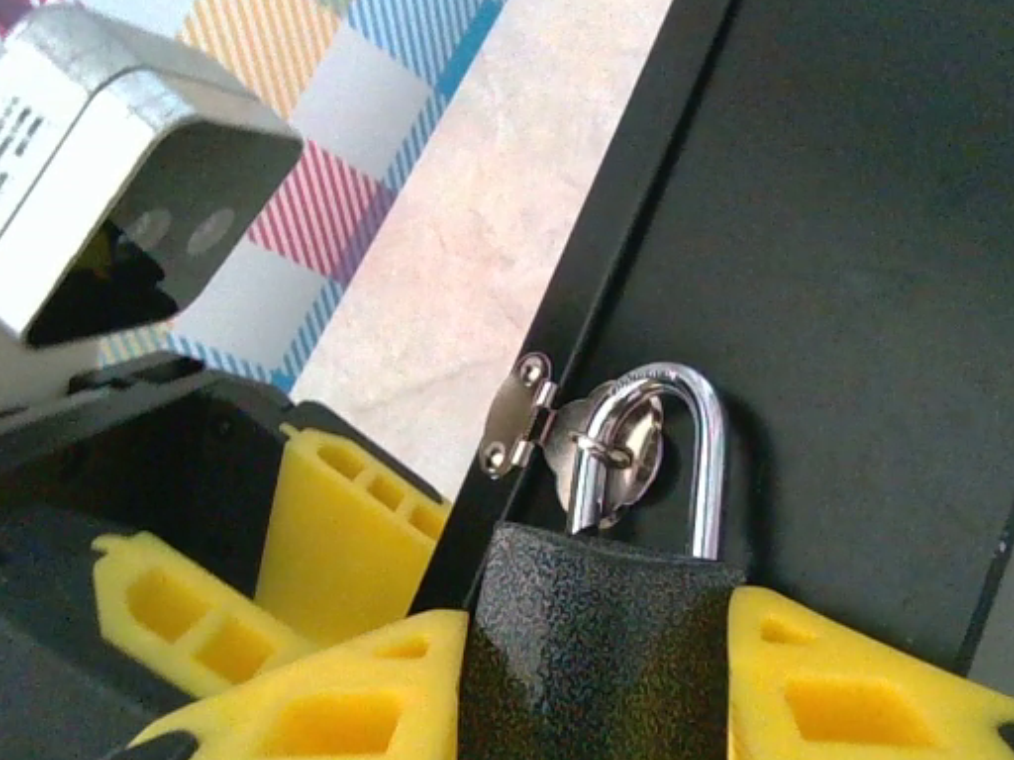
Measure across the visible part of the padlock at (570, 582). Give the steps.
Physical size ~ 2.9 cm
Edge pixels: (485, 575), (729, 596)
Apparent size = sqrt((729 - 485)**2 + (596 - 575)**2) = 245 px
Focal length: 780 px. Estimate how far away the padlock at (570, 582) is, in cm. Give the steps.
Depth = focal length * physical size / apparent size = 780 * 2.9 / 245 = 9.2 cm
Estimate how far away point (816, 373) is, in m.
0.111
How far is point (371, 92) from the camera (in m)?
0.594
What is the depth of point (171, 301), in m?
0.134
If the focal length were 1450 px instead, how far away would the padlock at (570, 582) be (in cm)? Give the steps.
Depth = focal length * physical size / apparent size = 1450 * 2.9 / 245 = 17.2 cm
